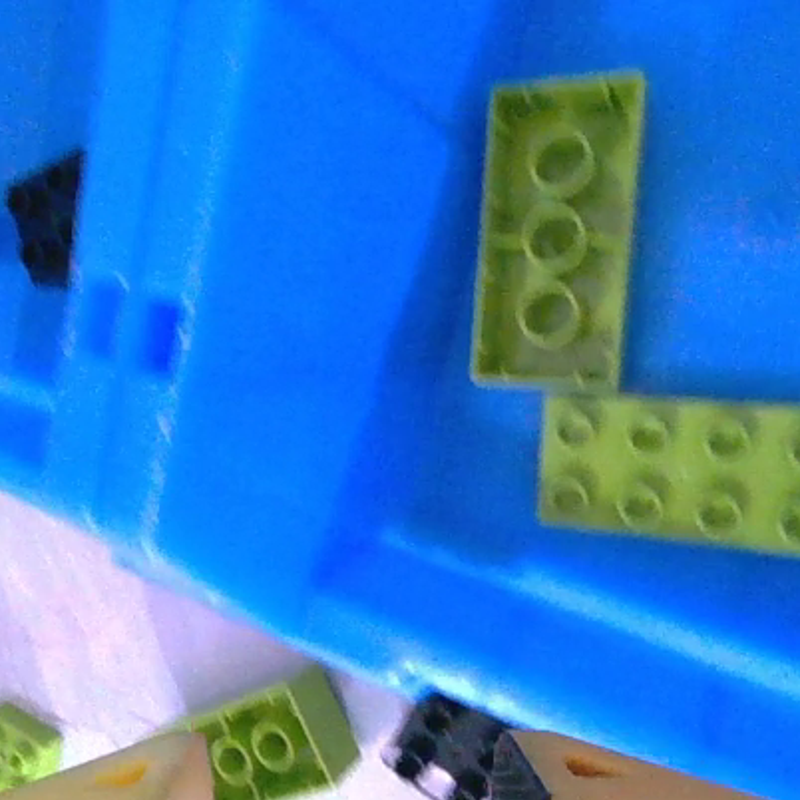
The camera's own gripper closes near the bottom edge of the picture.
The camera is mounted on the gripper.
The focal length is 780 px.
In gripper-forward terms, how far away is the green lego at (733,476) from the tips?
[A] 13.0 cm
[B] 8.5 cm
[B] 8.5 cm
Operator check: the green lego at (733,476) left or right of TCP?
[A] left
[B] right
[B] right
Range to the green brick at (281,745)?
[A] 51.5 cm
[B] 77.6 cm
[C] 22.7 cm
[D] 34.2 cm
[C] 22.7 cm
